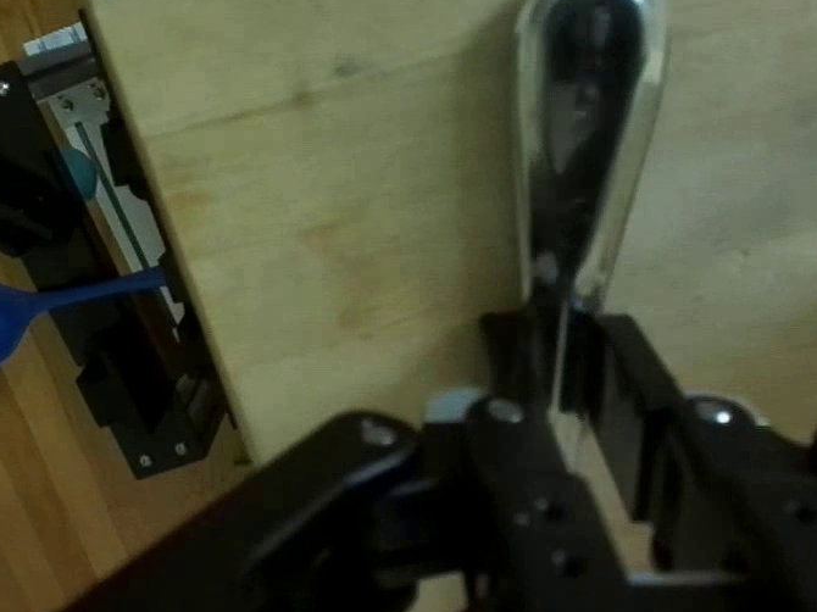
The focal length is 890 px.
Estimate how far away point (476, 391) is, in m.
0.161
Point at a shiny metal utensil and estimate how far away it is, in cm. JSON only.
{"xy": [589, 24], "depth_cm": 14.1}
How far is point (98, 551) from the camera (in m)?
1.244
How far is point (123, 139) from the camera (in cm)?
78.4
